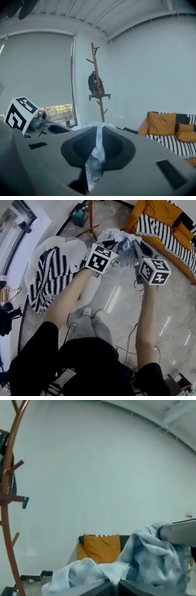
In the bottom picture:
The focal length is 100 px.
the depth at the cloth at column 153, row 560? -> 0.10 metres
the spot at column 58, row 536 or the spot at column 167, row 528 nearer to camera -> The spot at column 167, row 528
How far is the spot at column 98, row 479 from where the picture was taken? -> 1.41 metres
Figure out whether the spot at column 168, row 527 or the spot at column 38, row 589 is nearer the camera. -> The spot at column 168, row 527
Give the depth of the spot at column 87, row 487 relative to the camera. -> 1.37 metres
